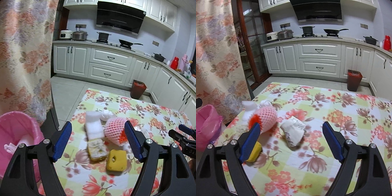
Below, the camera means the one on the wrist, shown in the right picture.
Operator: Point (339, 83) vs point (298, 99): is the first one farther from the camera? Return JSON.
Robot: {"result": true}
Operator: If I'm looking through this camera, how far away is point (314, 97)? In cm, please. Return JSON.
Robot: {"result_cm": 38.8}
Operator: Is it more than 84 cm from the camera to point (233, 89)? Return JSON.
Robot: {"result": false}
